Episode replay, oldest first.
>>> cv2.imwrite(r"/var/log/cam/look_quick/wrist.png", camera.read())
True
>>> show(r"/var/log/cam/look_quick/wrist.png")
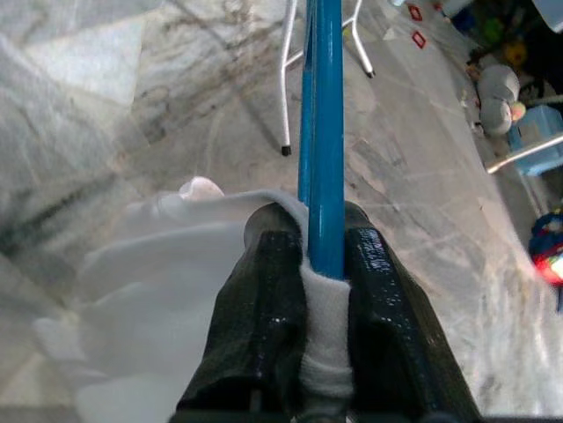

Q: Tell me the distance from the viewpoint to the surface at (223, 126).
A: 986 millimetres.
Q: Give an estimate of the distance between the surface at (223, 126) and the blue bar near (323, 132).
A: 946 millimetres.
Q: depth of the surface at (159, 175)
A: 864 millimetres.
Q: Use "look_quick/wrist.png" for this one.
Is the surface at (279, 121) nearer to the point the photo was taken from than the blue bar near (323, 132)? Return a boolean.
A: False
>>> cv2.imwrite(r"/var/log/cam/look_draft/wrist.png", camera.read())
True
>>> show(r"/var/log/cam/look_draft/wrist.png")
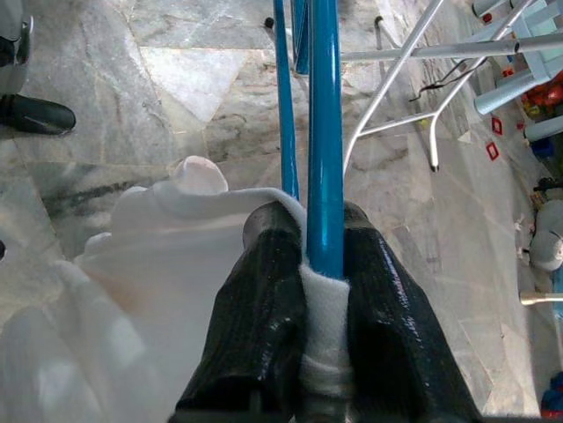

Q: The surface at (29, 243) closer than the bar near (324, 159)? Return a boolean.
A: False
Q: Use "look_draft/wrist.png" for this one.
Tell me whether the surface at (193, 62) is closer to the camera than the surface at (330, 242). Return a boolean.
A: False
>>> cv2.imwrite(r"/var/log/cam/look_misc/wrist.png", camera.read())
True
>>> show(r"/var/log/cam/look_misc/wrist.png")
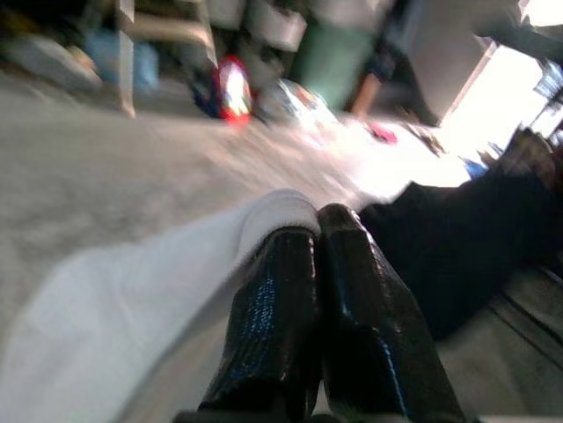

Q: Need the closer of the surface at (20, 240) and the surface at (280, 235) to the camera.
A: The surface at (280, 235).
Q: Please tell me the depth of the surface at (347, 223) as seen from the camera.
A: 77 millimetres.
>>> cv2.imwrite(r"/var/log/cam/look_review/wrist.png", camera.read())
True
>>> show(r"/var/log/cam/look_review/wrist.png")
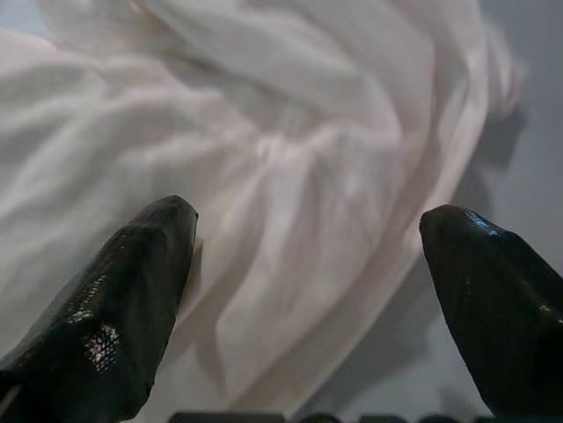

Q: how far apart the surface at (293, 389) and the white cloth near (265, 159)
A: 76 millimetres.
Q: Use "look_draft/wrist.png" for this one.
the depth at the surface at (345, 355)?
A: 63 millimetres.
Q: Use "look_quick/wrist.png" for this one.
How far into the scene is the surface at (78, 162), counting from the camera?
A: 790 millimetres.
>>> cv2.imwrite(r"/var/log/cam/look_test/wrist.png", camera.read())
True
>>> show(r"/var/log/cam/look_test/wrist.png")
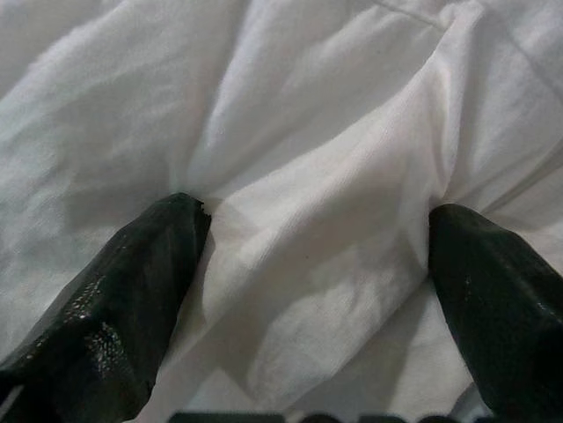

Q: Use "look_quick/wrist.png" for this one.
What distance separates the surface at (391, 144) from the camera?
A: 1310 millimetres.
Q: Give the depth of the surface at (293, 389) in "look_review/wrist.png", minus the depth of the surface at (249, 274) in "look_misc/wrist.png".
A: 45 millimetres.
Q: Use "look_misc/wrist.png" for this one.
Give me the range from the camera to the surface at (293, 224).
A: 79 millimetres.
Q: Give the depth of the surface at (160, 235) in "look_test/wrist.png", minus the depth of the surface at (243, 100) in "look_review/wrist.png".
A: -62 millimetres.
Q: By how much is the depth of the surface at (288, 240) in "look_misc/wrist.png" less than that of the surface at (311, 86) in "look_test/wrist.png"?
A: 24 millimetres.
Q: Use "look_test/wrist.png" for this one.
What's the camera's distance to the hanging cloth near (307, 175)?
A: 91 millimetres.
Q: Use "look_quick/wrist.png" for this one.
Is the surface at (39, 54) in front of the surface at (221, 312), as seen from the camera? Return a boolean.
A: False
